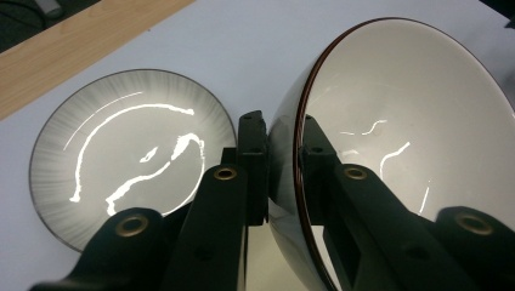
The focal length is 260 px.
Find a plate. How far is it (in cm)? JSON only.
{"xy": [133, 138], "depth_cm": 27.0}
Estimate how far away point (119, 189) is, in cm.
25.2
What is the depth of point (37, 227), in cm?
23.7
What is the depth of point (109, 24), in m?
0.347
